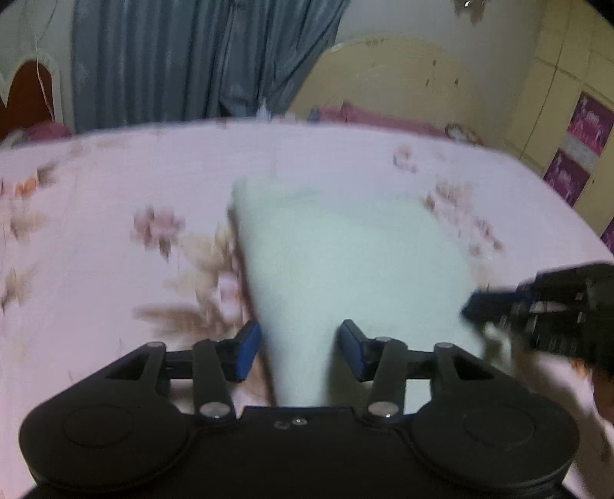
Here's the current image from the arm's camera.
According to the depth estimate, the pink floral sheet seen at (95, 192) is 23.1 centimetres from the camera.
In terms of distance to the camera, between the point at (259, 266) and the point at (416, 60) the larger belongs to the point at (416, 60).
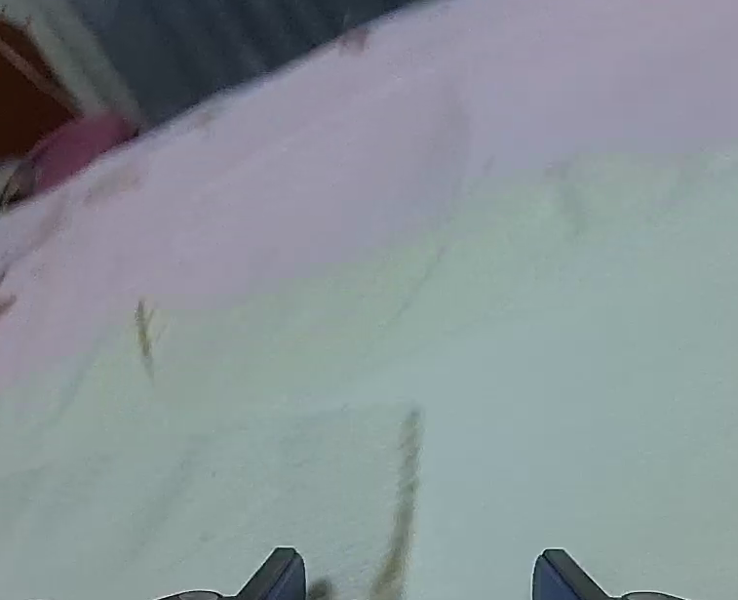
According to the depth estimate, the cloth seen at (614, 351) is 19.6 centimetres from the camera.
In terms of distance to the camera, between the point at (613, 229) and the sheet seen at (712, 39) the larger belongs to the sheet seen at (712, 39).
